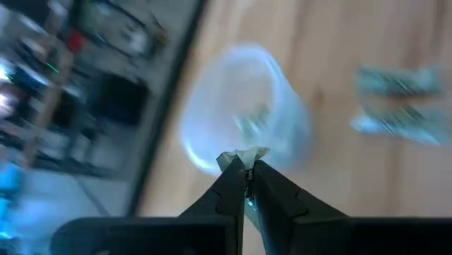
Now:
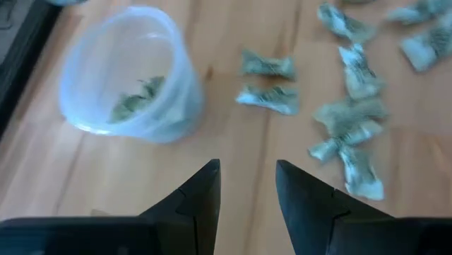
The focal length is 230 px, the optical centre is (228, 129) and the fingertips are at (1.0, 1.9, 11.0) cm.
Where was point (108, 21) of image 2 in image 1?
[218, 62]
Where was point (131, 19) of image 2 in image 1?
[235, 59]
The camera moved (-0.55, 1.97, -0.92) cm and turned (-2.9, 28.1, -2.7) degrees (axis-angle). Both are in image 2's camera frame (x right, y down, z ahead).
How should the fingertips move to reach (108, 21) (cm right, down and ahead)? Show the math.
In image 1: (218, 62)
Lens distortion: small, but the point shifts too little to triangulate reliably
Depth ≈ 18.6 cm
Right of the camera = (x − centre x) × depth / focal length = (108 − 228) × 18.6 / 230 = -9.7 cm
Down from the camera = (y − centre y) × depth / focal length = (21 − 129) × 18.6 / 230 = -8.7 cm
From the fingertips = (right, down, depth) − fingertips = (-9.7, -8.7, 18.6) − (1.0, 1.9, 11.0) = (-10.7, -10.6, 7.6) cm
Between the fingers? no
